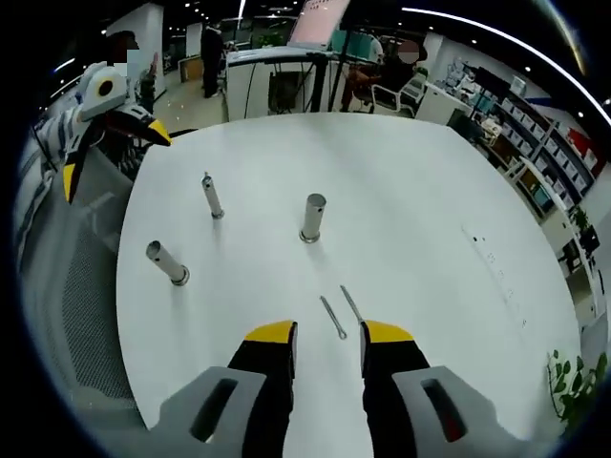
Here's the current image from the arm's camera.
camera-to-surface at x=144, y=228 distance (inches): 8.6
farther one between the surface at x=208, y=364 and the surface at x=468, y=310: surface at x=468, y=310
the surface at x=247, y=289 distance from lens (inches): 8.0
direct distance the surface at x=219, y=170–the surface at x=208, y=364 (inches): 11.4
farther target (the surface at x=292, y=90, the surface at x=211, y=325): surface at x=292, y=90
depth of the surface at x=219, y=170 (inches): 11.9
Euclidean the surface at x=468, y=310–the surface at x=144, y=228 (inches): 19.4
